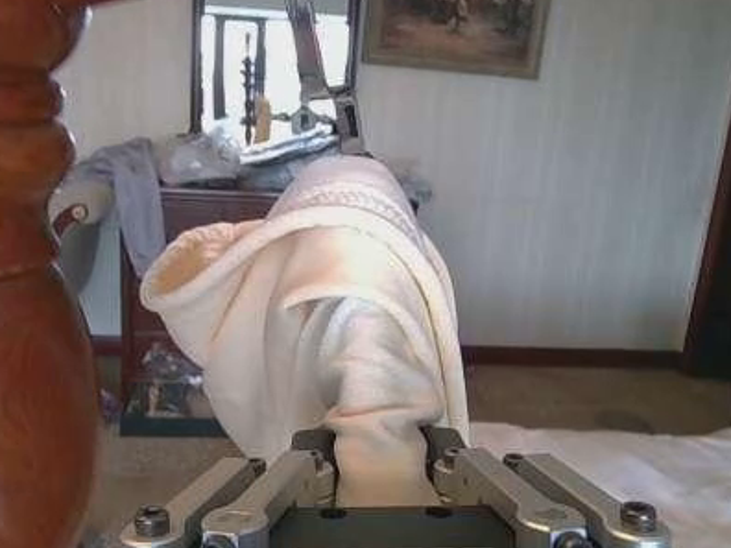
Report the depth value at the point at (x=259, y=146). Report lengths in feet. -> That's 9.9 feet.
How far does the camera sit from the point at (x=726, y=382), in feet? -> The point at (x=726, y=382) sits about 12.2 feet away.
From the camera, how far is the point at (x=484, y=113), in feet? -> I'd say 11.0 feet.
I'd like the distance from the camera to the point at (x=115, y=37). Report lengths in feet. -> Close to 9.9 feet.
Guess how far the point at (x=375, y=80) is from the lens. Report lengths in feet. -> 10.7 feet, roughly.
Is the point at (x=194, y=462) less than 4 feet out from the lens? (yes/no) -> no
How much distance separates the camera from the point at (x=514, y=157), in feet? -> 11.3 feet.
